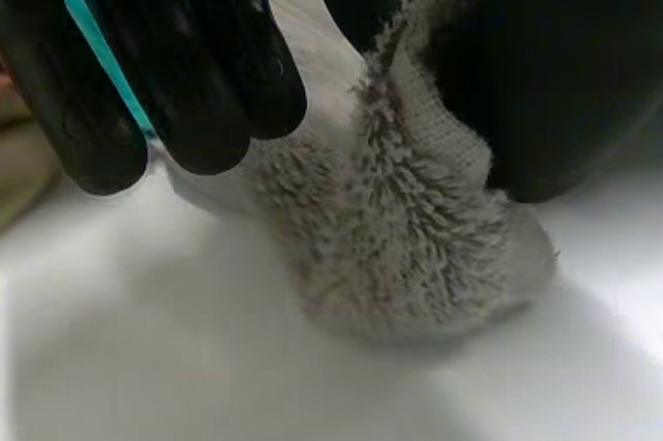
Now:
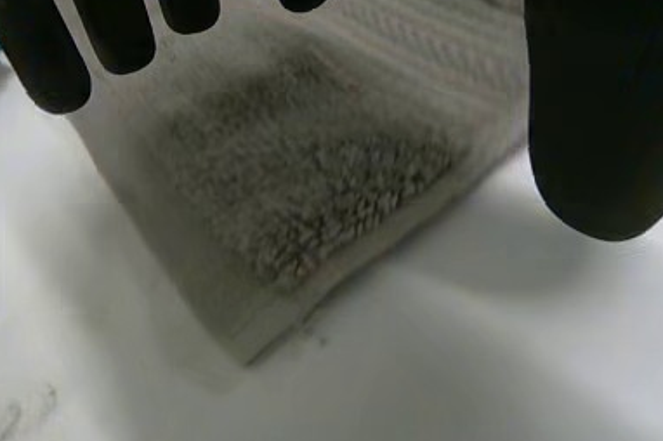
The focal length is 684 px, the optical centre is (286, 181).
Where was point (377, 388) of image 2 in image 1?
out of view
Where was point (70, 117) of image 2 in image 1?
[230, 220]
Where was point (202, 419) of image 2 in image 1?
out of view
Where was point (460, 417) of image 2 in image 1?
out of view
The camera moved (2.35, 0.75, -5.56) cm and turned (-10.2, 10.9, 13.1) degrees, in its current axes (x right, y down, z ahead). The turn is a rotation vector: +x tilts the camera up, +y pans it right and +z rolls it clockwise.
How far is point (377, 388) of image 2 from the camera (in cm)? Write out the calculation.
In image 1: out of view, so can't triangulate
Depth ≈ 11.9 cm
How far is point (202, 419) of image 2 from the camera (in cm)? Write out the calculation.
In image 1: out of view, so can't triangulate
Depth ≈ 12.8 cm
